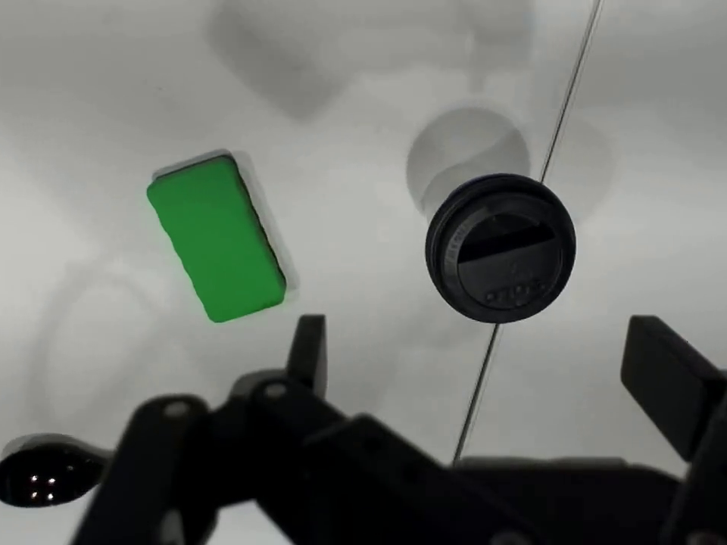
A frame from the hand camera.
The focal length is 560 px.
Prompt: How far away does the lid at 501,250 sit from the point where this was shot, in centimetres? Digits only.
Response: 27.8

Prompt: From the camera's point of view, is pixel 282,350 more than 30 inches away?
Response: nope

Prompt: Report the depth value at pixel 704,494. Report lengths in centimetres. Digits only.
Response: 7.8

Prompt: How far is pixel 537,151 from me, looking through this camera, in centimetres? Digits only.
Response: 37.2

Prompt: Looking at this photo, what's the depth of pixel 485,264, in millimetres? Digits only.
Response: 279

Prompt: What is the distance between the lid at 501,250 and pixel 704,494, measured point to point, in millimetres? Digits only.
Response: 206

